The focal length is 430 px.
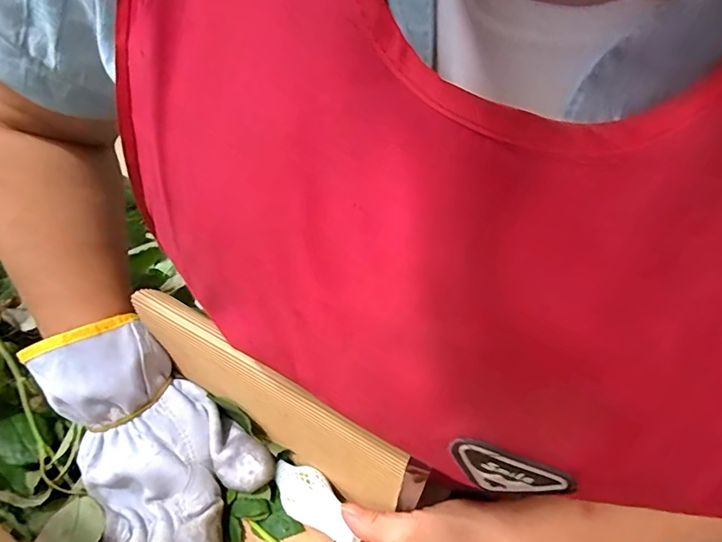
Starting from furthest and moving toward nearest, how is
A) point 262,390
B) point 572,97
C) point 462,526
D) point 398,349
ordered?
point 262,390 → point 462,526 → point 398,349 → point 572,97

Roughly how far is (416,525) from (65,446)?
10.92 inches

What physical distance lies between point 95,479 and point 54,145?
0.224 metres

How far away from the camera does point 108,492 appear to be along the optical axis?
0.985 feet

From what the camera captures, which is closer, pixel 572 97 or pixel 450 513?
pixel 572 97

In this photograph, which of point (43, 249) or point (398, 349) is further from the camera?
point (43, 249)

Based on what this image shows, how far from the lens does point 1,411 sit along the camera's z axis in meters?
0.360

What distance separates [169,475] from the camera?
0.292 m

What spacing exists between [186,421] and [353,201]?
0.829 feet

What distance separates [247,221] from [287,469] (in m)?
0.223

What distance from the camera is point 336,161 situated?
14.0 cm

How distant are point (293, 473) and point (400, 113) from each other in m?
0.269

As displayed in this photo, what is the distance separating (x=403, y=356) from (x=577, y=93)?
9.6cm

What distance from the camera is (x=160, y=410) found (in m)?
0.313

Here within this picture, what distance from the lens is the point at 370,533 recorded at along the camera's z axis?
0.834 ft

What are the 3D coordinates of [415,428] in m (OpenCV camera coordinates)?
(0.021, 0.061, 0.161)

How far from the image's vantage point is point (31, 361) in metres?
0.288

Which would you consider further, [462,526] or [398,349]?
[462,526]

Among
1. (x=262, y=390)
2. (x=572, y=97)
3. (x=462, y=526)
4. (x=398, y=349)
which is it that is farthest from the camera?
(x=262, y=390)

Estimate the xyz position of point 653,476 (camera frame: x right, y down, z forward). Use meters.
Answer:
(0.103, 0.073, 0.142)

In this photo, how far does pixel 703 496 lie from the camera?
0.142 m

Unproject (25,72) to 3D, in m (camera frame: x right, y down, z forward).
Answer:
(-0.179, -0.106, 0.245)

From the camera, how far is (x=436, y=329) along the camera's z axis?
132 millimetres
